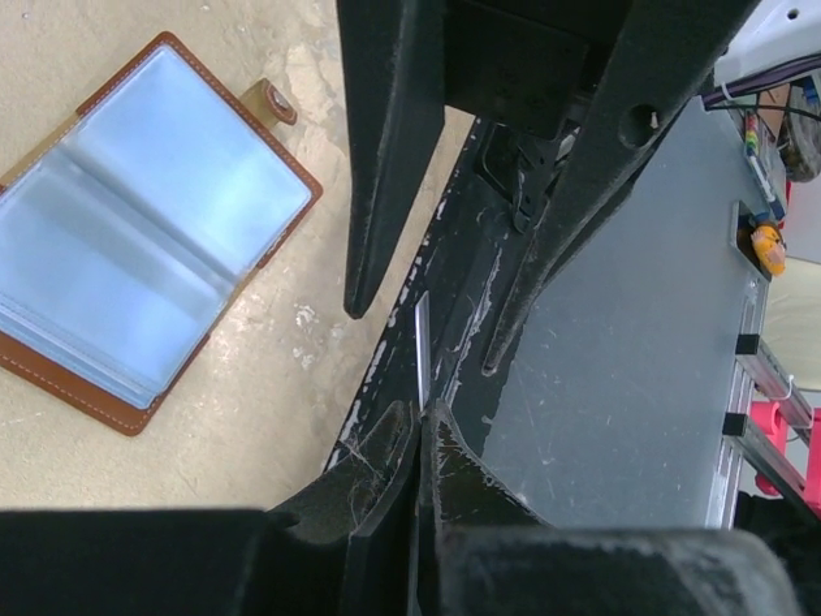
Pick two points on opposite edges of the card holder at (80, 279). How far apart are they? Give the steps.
Real size ~ 15.2 cm
Edge pixels: (4, 365), (252, 116)
Apparent size = sqrt((252 - 4)**2 + (365 - 116)**2) = 351 px
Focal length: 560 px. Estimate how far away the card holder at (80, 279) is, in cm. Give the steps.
Distance from the camera = focal length * real size / apparent size = 560 * 15.2 / 351 = 24.3 cm
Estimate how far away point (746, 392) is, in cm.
77.9
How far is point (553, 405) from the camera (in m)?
0.46
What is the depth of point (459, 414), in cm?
38.4
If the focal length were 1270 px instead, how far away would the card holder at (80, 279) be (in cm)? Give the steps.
Distance from the camera = focal length * real size / apparent size = 1270 * 15.2 / 351 = 55.0 cm
